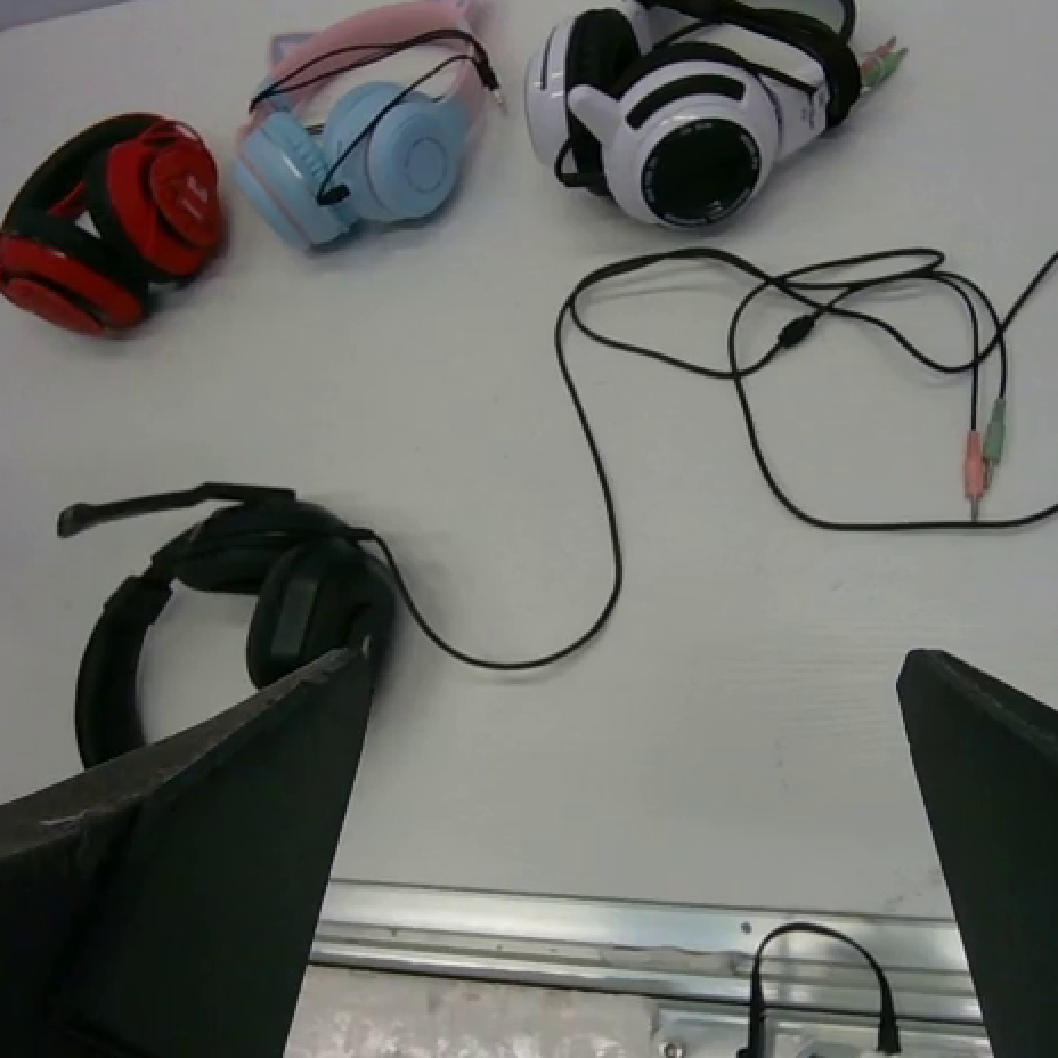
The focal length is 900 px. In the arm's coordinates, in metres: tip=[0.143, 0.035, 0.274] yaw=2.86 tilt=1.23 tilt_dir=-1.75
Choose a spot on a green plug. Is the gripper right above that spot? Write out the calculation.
Green plug: pixel (997, 422)
Spot straight below the gripper: (808, 789)
Gap right in the image ~ 0.107 m
Gap up in the image ~ 0.170 m
Image right, in the arm's axes = (cos(yaw), sin(yaw)) = (cos(2.86), sin(2.86)) = (-0.961, 0.278)
Image up, in the arm's axes = (-sin(yaw), cos(yaw)) = (-0.278, -0.961)
Move = gap right * image right + gap up * image up = 0.107 * (-0.961, 0.278) + 0.170 * (-0.278, -0.961) = (-0.150, -0.134) m
New position = tip + move = (0.143, 0.035) + (-0.150, -0.134) = (-0.007, -0.099) m
Length of the move = sqrt((-0.150)**2 + (-0.134)**2) = 0.201 m
Lined up (within 0.02 m)? 0.201 >= 0.02, so no
